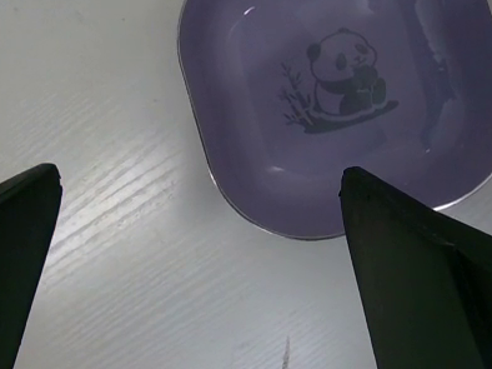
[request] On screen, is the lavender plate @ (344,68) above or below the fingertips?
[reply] above
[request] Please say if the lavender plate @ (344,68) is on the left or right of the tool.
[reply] right
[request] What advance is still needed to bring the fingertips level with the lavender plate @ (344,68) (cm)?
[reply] approx. 10.3 centimeters
